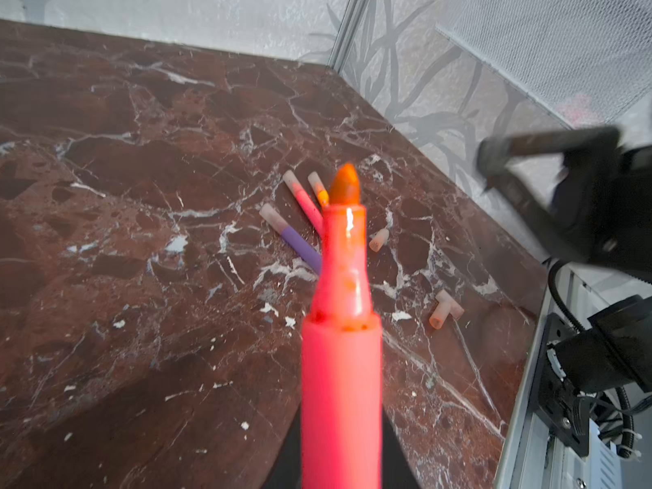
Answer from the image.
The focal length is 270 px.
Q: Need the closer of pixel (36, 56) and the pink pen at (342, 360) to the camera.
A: pink pen at (342, 360)
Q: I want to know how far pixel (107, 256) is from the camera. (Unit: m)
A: 0.235
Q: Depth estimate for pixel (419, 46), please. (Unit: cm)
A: 63.6
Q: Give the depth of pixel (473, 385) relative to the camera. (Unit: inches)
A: 11.5
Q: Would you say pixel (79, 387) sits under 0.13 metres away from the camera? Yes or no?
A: No
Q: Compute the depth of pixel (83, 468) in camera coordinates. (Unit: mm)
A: 162
